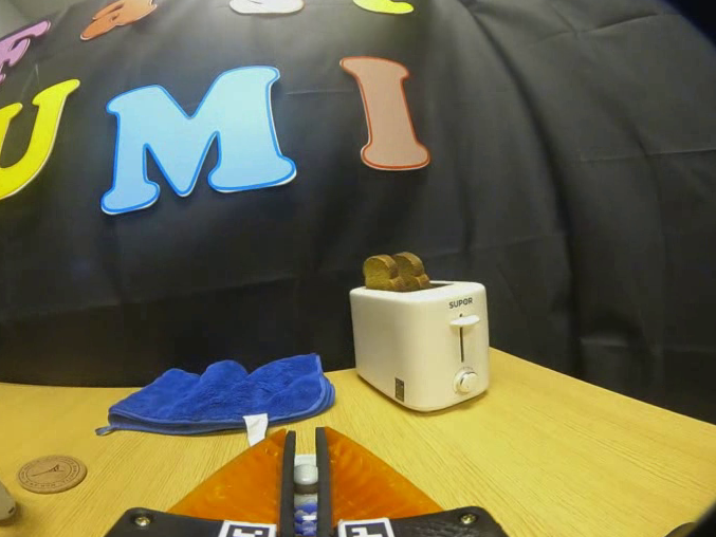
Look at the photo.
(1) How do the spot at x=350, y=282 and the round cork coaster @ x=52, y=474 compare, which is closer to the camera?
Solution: The round cork coaster @ x=52, y=474.
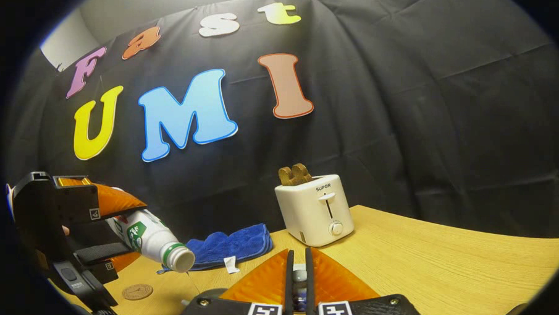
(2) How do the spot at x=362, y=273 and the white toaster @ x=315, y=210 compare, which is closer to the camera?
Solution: The spot at x=362, y=273.
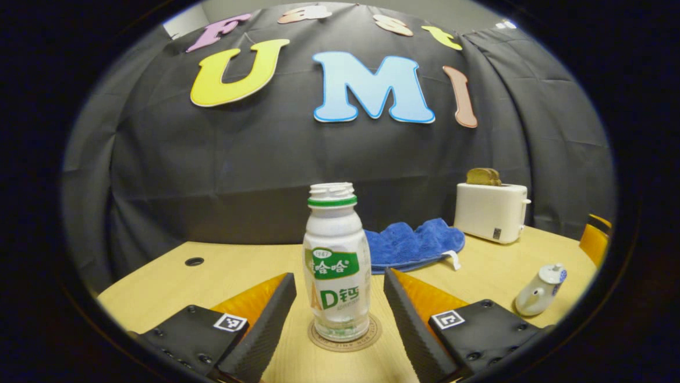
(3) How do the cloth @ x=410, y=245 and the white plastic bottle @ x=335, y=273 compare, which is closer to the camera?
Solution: The white plastic bottle.
